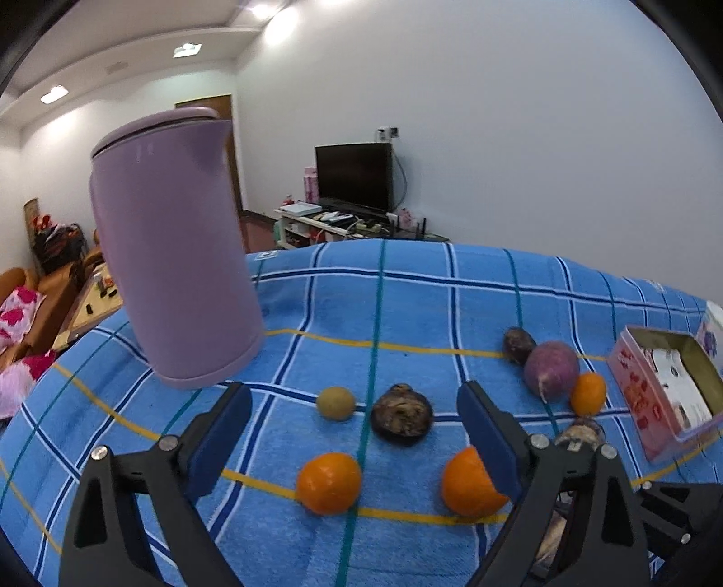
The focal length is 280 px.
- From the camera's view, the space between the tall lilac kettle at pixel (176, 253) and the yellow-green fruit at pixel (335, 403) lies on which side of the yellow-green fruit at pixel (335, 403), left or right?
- left
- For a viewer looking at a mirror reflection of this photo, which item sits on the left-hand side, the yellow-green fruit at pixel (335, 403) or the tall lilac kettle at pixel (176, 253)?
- the yellow-green fruit
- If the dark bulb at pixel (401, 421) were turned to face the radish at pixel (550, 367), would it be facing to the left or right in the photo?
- right
